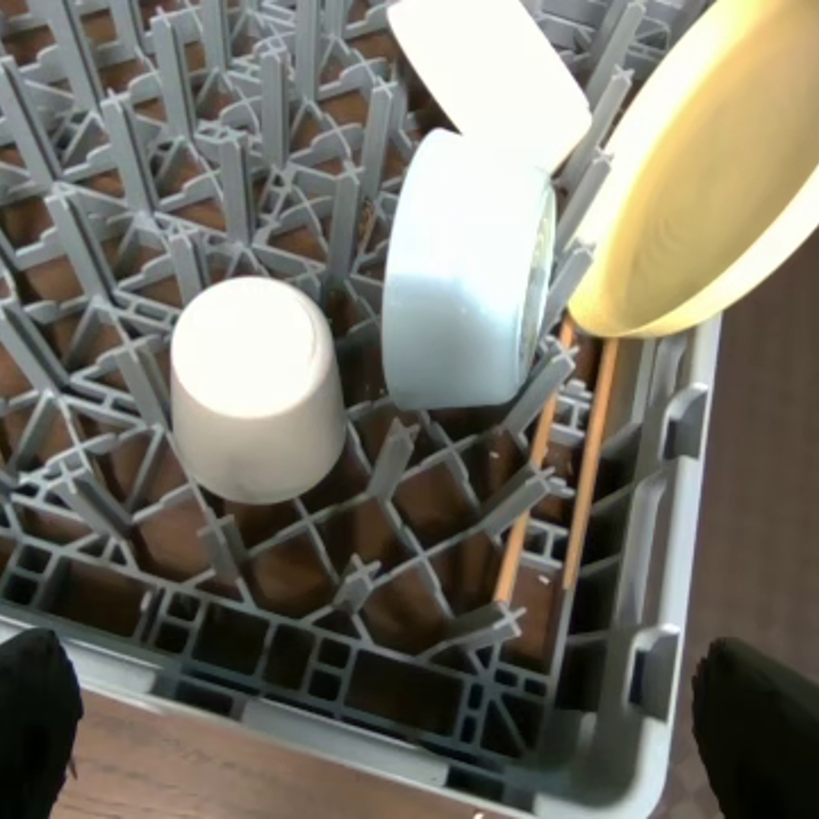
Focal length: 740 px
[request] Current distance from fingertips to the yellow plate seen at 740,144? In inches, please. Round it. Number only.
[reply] 13
